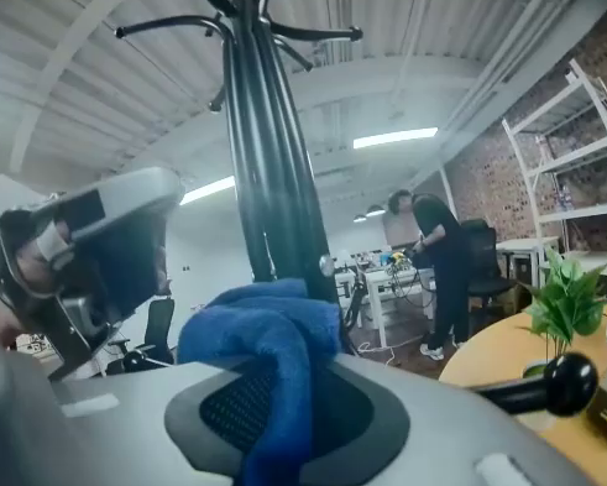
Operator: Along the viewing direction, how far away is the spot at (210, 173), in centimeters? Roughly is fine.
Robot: About 309 centimeters from the camera.
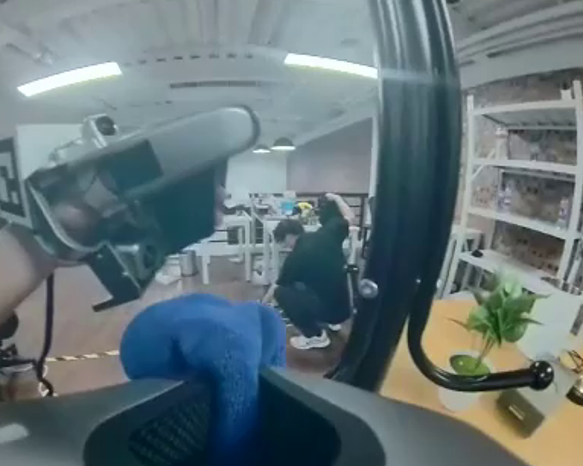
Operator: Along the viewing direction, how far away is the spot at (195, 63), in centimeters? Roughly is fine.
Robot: About 274 centimeters from the camera.
